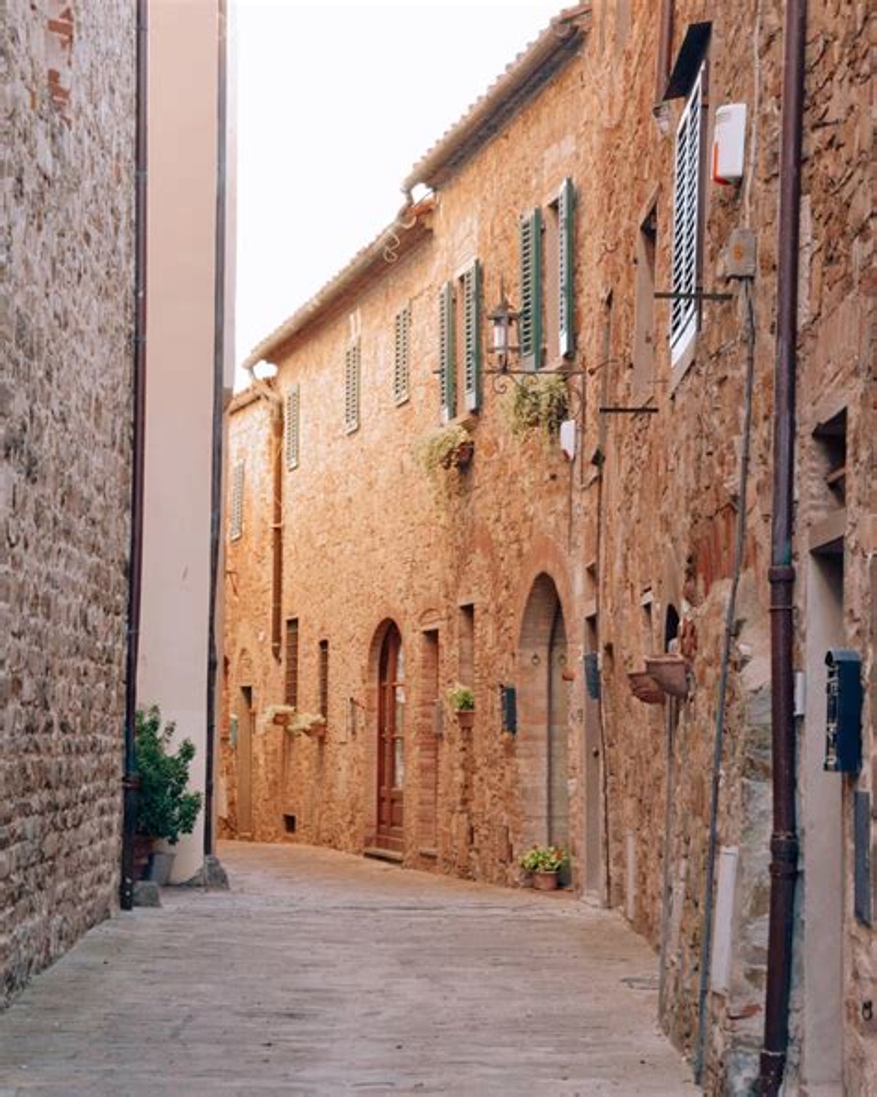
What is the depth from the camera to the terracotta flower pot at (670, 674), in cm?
869.5
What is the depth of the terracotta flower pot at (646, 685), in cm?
1038.3
